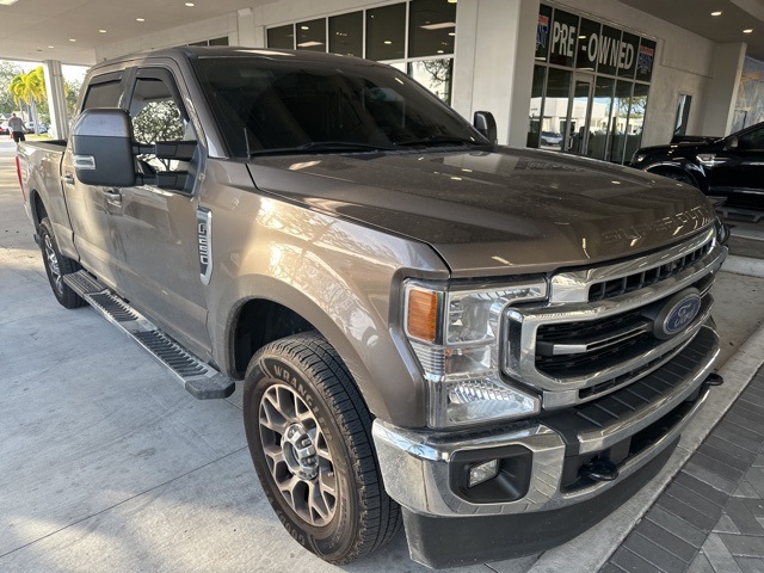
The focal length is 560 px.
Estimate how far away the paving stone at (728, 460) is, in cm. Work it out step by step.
Edge pixels: (703, 462), (756, 457)
Physical size: about 27.2 cm
Size in pixels = sqrt((756 - 703)^2 + (462 - 457)^2) = 53 px
Distance from the camera = focal length * physical size / size in pixels = 560 * 27.2 / 53 = 287.4 cm
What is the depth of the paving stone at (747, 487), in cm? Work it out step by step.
Edge pixels: (735, 491), (762, 491)
Physical size: about 12.7 cm
Size in pixels = 762 - 735 = 27 px
Distance from the camera = focal length * physical size / size in pixels = 560 * 12.7 / 27 = 263.4 cm
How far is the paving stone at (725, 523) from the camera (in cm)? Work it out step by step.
Edge pixels: (713, 531), (740, 531)
Physical size: about 11.6 cm
Size in pixels = 740 - 713 = 27 px
Distance from the camera = focal length * physical size / size in pixels = 560 * 11.6 / 27 = 240.6 cm
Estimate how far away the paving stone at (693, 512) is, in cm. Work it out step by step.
Edge pixels: (656, 505), (722, 509)
Physical size: about 28.5 cm
Size in pixels = sqrt((722 - 656)^2 + (509 - 505)^2) = 66 px
Distance from the camera = focal length * physical size / size in pixels = 560 * 28.5 / 66 = 241.8 cm
